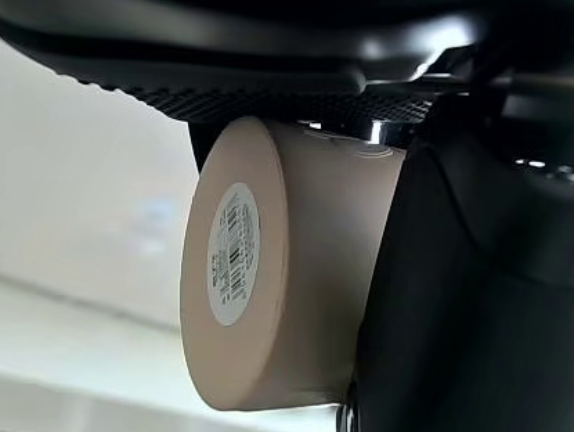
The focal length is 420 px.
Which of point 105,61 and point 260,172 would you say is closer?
point 105,61

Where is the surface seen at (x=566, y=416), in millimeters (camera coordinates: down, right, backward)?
(30, 41, -60)

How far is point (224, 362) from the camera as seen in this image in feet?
0.30

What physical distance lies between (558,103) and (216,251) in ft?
0.25

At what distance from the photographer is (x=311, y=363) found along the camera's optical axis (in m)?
0.08

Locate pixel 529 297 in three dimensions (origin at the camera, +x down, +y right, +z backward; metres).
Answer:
(0.011, 0.032, -0.053)

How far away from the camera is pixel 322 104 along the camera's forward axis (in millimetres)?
86

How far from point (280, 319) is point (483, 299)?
37mm

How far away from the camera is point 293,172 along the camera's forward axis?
0.08 metres

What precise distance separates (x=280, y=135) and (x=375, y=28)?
39 mm

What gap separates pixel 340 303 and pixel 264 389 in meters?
0.02

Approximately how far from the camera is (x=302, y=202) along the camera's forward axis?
0.259 ft

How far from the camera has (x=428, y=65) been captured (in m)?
0.06

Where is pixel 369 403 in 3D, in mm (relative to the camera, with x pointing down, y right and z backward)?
(33, 15, -74)

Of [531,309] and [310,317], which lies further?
[310,317]

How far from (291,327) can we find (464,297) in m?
0.03

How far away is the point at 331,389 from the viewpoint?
3.27 inches

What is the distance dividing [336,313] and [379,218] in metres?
0.02

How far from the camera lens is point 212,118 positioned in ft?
0.34

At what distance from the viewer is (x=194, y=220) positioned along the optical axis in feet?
0.39

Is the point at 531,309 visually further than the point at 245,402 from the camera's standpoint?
No
